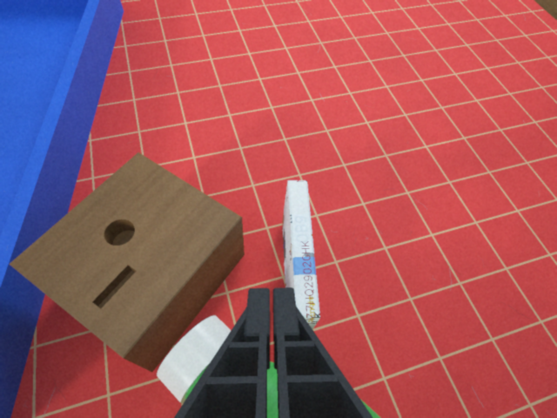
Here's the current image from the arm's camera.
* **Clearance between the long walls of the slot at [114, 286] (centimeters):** 0.5
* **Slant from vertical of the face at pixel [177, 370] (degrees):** 56
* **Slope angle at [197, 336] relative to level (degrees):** 15
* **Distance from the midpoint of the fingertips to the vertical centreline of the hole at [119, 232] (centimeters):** 7.2
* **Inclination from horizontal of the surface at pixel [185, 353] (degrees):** 10
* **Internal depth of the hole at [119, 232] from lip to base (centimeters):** 1.0
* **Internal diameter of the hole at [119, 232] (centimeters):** 1.2
